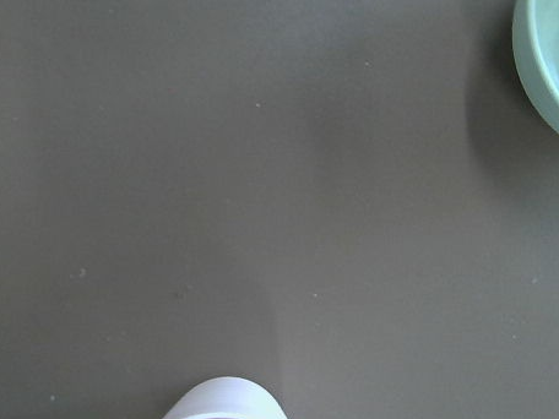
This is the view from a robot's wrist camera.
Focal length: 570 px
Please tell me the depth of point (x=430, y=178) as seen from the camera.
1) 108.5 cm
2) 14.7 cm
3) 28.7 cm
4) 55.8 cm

3

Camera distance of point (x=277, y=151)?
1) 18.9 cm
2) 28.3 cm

2

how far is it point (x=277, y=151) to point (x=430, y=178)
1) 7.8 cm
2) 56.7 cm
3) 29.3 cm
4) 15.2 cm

1

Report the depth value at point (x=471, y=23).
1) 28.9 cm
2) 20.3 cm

1

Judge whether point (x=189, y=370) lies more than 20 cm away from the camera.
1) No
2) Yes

2

